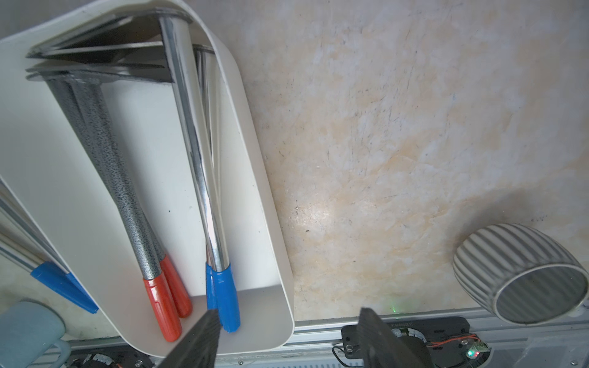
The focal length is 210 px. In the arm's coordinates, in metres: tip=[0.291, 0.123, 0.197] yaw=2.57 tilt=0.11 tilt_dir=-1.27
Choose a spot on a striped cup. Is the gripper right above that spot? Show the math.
Striped cup: at (516, 274)
Going straight down, the gripper lands at: (304, 176)
Offset right in the picture ≈ 0.216 m
Offset up in the picture ≈ -0.063 m
Picture right, in the arm's axes = (cos(yaw), sin(yaw)) = (cos(2.57), sin(2.57)) = (-0.841, 0.541)
Picture up, in the arm's axes = (-sin(yaw), cos(yaw)) = (-0.541, -0.841)
Move = offset right × picture right + offset up × picture up = 0.216 × (-0.841, 0.541) + (-0.063) × (-0.541, -0.841) = (-0.148, 0.170) m
New position = tip + move = (0.291, 0.123) + (-0.148, 0.170) = (0.143, 0.293) m
Length of the move = √((-0.148)² + 0.170²) = 0.225 m
Lined up (within 0.02 m)? 0.225 ≥ 0.02, so no
